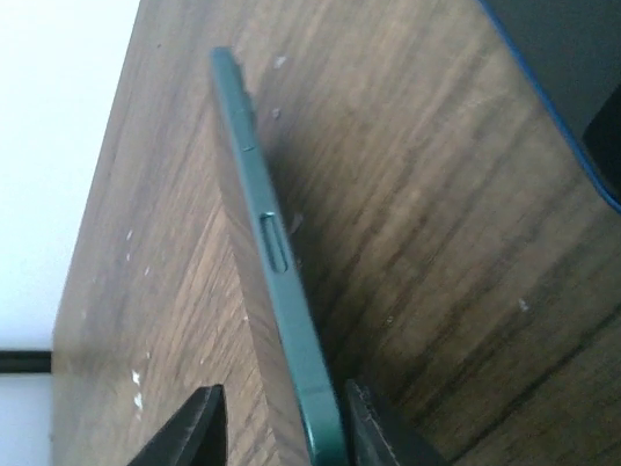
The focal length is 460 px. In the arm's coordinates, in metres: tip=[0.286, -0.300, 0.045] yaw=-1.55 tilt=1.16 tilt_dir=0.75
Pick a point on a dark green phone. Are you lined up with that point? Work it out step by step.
Dark green phone: at (299, 393)
Spot straight below the gripper: (285, 411)
Error right in the image ≈ 0.014 m
Error up in the image ≈ 0.004 m
Image right, in the arm's axes = (cos(yaw), sin(yaw)) = (cos(-1.55), sin(-1.55)) = (0.021, -1.000)
Image up, in the arm's axes = (-sin(yaw), cos(yaw)) = (1.000, 0.021)
Move = error right · image right + error up · image up = 0.014 · (0.021, -1.000) + 0.004 · (1.000, 0.021) = (0.004, -0.014) m
Target = tip + move = (0.286, -0.300) + (0.004, -0.014) = (0.290, -0.314) m
Distance to move = √(0.004² + (-0.014)²) = 0.015 m
Lined up (within 0.02 m)? 0.015 < 0.02, so yes
